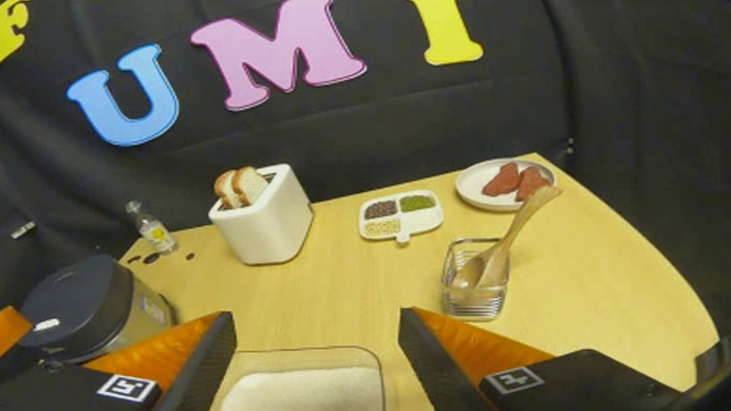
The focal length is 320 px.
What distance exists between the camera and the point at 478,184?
646 millimetres

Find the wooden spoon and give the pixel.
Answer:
(504, 245)

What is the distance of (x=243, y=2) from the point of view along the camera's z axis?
530 millimetres

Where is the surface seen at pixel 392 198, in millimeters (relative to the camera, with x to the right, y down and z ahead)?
(57, -18, 674)

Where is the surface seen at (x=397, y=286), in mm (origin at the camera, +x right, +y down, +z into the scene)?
(52, 137, 466)

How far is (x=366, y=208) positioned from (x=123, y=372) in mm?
607

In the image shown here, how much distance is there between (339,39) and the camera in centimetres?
62.1

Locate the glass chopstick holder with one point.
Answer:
[475,297]

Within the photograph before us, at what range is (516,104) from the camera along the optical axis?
74.9 cm

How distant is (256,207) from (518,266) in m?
0.439

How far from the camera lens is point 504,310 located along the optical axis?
1.208 ft

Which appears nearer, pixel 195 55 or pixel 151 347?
pixel 151 347

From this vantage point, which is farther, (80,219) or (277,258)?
(80,219)

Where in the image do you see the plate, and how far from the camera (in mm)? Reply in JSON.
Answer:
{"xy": [478, 194], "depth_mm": 603}

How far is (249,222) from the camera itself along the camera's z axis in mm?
526

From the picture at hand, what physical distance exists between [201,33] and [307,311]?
27.85 inches

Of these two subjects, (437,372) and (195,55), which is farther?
(195,55)

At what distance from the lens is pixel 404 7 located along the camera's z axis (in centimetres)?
58.3

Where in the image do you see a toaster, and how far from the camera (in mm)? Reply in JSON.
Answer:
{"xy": [264, 220], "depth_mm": 530}

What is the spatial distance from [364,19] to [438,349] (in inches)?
28.39

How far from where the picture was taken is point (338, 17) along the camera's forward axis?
58.8cm
